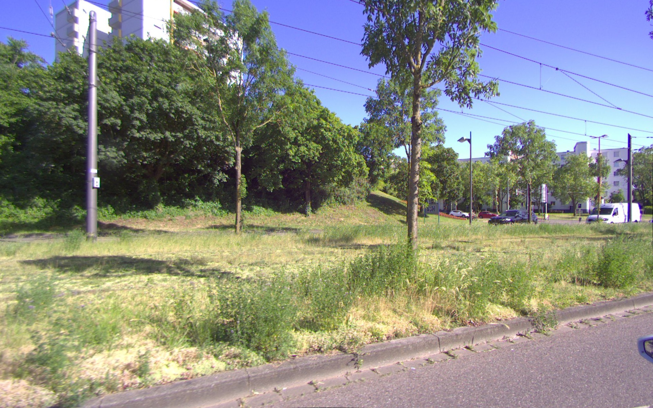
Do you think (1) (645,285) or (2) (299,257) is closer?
(1) (645,285)

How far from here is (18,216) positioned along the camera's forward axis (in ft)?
66.0

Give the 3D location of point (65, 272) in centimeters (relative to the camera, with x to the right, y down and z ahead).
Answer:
(-511, 123, 648)

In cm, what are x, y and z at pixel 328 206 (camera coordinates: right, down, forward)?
(-3, 4, 3333)

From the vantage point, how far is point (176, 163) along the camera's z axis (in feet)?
107

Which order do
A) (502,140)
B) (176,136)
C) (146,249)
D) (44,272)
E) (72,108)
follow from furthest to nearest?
1. (502,140)
2. (176,136)
3. (72,108)
4. (146,249)
5. (44,272)

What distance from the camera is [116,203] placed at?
76.8 ft

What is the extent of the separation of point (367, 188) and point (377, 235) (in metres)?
28.9

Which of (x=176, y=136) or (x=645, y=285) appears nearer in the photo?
(x=645, y=285)

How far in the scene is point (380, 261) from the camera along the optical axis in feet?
15.6

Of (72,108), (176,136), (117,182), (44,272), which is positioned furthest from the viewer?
(117,182)

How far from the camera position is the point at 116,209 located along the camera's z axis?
23.0m

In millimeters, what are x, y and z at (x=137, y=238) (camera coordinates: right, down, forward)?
(-6342, 1017, 11101)

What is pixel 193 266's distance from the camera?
7381 mm

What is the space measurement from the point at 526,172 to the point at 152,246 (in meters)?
23.3

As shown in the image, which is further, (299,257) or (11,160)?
(11,160)

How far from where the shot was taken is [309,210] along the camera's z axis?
30.9 m

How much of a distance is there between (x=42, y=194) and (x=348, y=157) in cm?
2171

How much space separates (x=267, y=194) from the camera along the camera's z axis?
31.6 m

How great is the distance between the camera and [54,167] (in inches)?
992

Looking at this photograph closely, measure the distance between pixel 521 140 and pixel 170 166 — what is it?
27772 mm

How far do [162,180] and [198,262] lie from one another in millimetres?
23659

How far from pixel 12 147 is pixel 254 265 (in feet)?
97.6
